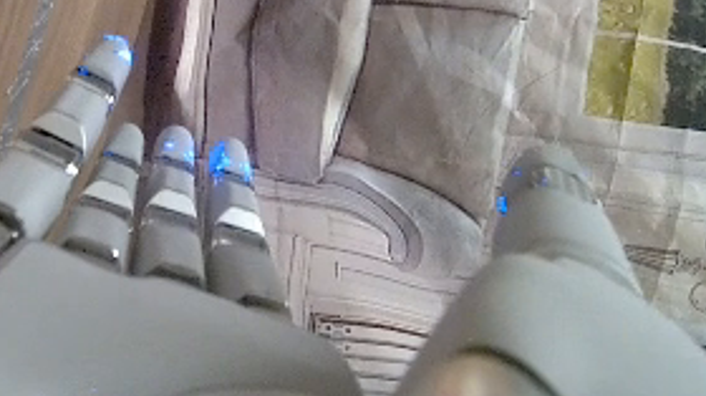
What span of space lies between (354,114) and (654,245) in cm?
29.9

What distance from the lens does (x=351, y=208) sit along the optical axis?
56.8cm

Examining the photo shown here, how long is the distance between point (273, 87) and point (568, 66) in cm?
28.1

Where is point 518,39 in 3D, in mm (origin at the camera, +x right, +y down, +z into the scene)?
(152, -145, 580)

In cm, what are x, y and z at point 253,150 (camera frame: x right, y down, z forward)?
(-9.7, -4.3, 52.1)

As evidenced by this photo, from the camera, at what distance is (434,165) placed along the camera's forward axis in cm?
59.9

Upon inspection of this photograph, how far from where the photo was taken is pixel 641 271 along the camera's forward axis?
0.617 meters

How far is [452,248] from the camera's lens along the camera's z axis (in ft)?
2.002

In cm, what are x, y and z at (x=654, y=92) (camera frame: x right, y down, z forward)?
(26.8, -9.5, 58.9)

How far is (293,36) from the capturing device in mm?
569

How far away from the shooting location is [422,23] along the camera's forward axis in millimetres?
572

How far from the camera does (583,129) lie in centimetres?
58.7

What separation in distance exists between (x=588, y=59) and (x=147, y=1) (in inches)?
16.66

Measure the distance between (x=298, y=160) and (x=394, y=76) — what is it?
127 millimetres

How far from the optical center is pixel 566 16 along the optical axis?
0.580 m

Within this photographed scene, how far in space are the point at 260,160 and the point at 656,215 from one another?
37.1 centimetres

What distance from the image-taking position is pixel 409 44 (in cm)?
57.4
